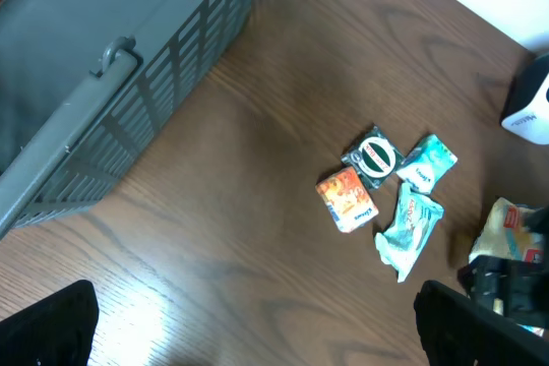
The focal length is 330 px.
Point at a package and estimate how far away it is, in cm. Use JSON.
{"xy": [401, 242], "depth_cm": 44.1}
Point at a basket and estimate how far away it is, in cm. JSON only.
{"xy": [17, 174], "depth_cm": 14.4}
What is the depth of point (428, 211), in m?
0.450
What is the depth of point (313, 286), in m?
0.441
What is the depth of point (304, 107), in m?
0.470
